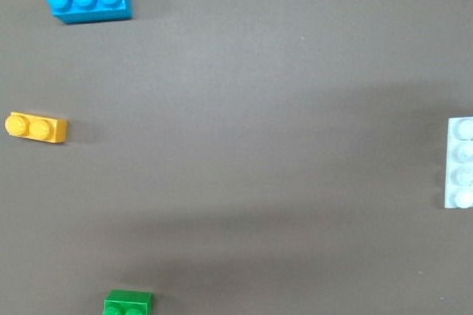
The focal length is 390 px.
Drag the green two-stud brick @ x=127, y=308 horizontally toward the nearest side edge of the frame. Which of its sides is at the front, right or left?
left
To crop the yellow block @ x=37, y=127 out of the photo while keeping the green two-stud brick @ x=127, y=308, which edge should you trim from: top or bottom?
top
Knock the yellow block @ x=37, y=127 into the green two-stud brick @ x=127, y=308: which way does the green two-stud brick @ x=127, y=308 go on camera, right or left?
right
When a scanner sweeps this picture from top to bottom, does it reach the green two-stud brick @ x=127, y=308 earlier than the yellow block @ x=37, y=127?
no
